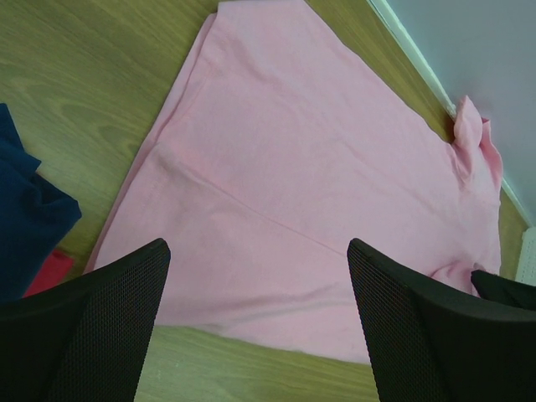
Query: From what you can see on screen, is the white strip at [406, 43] up or down from the pink cloth at [281, 154]?
Result: up
Query: If the robot moves its gripper to the right, does the gripper move toward the white strip? Return a boolean.
Result: true
Query: Would a person carrying the white strip over to the pink cloth at [281, 154] have to move it toward the right or the left side of the photo?
Result: left
